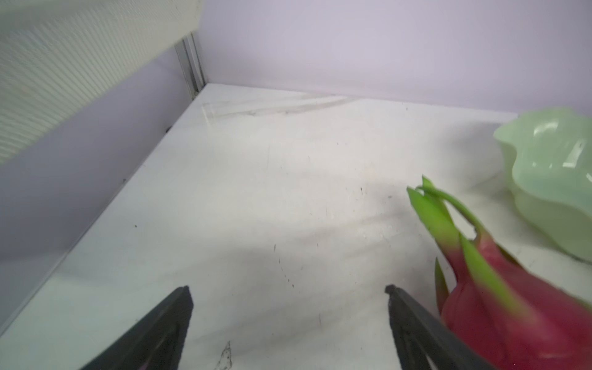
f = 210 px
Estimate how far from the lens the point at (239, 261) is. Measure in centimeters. 20.5 cm.
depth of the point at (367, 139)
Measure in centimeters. 32.5 cm.
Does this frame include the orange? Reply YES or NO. NO.
